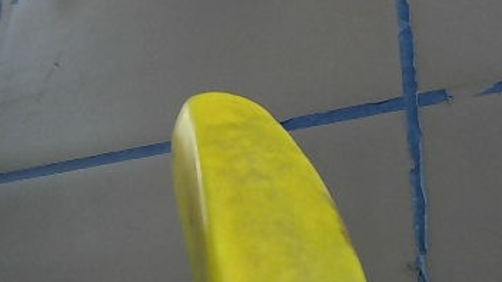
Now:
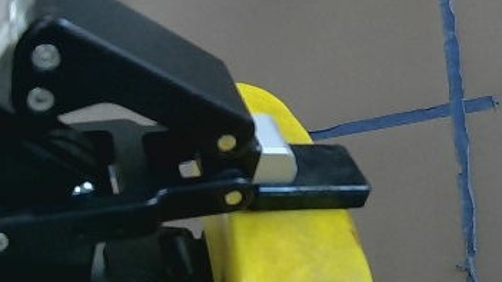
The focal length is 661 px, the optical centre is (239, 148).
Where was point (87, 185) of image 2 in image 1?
moved
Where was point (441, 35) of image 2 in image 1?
[395, 25]
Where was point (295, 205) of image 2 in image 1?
moved
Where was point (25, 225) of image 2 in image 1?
moved
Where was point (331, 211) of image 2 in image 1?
moved
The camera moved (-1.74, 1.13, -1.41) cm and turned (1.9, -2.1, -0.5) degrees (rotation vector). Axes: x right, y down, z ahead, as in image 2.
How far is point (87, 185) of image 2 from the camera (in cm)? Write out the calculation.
In image 1: it moved, so can't triangulate
Depth ≈ 16.0 cm
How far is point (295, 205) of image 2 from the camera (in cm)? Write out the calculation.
In image 1: it moved, so can't triangulate
Depth ≈ 17.5 cm
